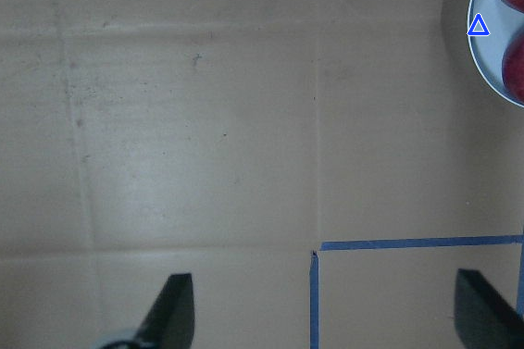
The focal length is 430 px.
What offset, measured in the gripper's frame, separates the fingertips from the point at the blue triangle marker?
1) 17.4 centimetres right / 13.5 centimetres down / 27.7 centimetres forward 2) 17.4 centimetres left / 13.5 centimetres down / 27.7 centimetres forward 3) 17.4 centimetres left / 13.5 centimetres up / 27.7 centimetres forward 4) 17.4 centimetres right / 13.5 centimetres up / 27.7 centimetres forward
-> 4)
